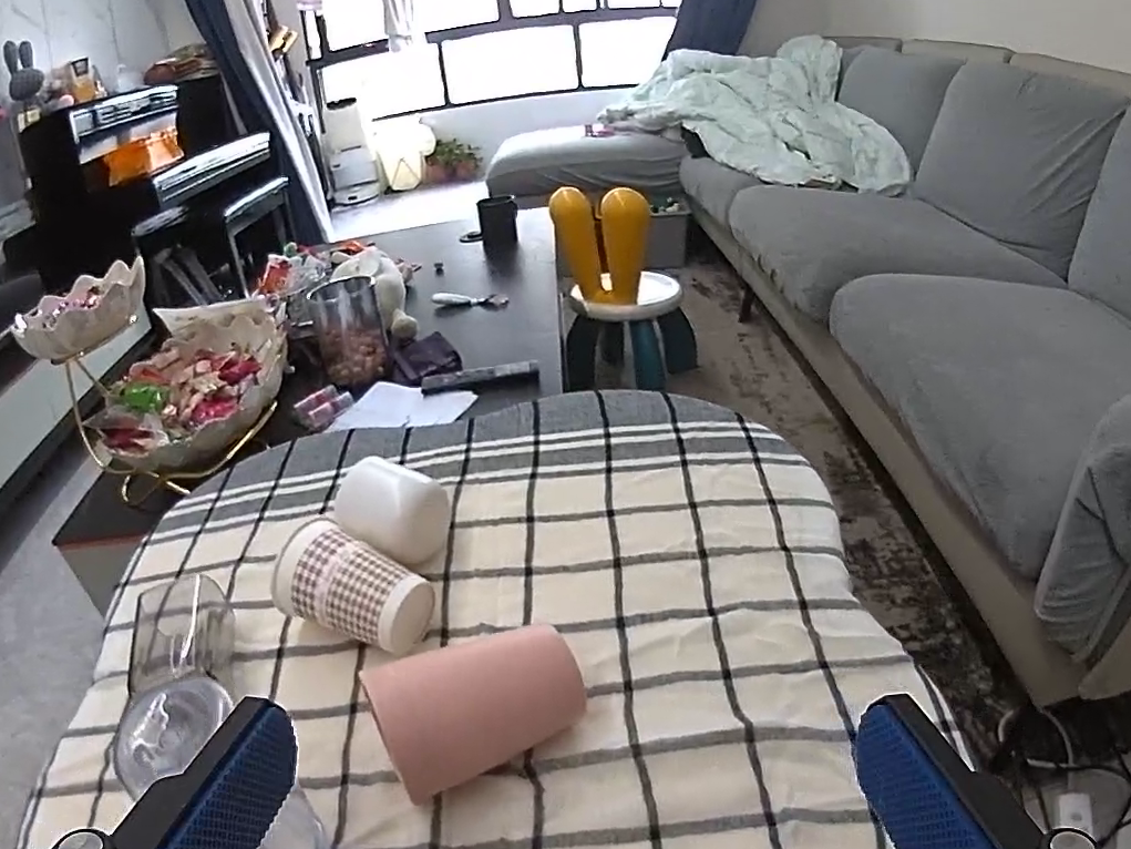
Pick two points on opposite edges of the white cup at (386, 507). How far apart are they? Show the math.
True size: about 8.4 cm
Edges: (340, 487), (447, 535)
Size in the image = sqrt((447 - 340)^2 + (535 - 487)^2) = 117 px
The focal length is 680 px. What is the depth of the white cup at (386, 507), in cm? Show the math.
Depth = focal length * true size / size in the image = 680 * 8.4 / 117 = 48.8 cm
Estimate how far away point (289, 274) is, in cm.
119.3
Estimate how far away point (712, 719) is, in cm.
36.1
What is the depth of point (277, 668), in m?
0.417
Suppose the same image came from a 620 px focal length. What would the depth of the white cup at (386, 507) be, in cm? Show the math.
Depth = focal length * true size / size in the image = 620 * 8.4 / 117 = 44.5 cm
